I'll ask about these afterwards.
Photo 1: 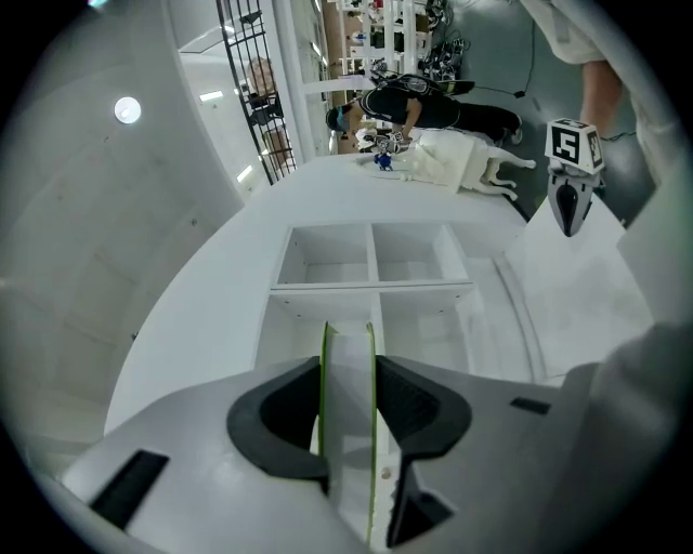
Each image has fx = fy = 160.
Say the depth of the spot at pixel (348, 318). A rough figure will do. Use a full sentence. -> The estimated depth of the spot at pixel (348, 318) from the camera is 61 cm.
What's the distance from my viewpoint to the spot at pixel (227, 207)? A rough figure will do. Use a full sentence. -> The spot at pixel (227, 207) appears at a camera distance of 412 cm.
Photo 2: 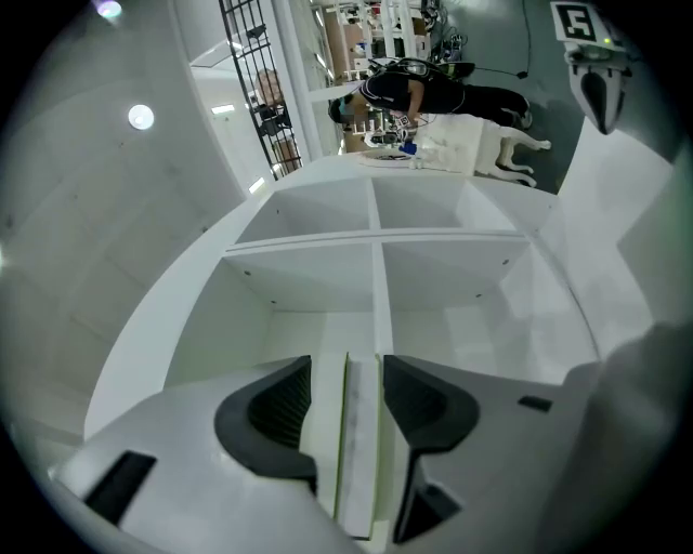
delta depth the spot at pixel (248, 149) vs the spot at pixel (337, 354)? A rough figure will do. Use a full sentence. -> The difference in camera distance, the spot at pixel (248, 149) minus the spot at pixel (337, 354), is 326 cm.
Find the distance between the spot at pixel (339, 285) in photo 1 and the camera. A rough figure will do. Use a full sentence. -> The distance from the camera to the spot at pixel (339, 285) in photo 1 is 46 cm.
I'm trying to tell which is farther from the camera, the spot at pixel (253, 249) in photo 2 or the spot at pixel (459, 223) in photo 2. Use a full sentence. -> Comparing the spot at pixel (459, 223) in photo 2 and the spot at pixel (253, 249) in photo 2, the more distant object is the spot at pixel (459, 223) in photo 2.
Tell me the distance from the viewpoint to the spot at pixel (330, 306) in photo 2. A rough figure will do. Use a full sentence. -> The spot at pixel (330, 306) in photo 2 is at a depth of 43 cm.
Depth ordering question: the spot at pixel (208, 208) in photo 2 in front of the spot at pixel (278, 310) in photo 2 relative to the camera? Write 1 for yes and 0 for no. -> 0
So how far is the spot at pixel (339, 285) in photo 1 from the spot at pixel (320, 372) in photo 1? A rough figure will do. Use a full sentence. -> The spot at pixel (339, 285) in photo 1 and the spot at pixel (320, 372) in photo 1 sit about 37 cm from each other.
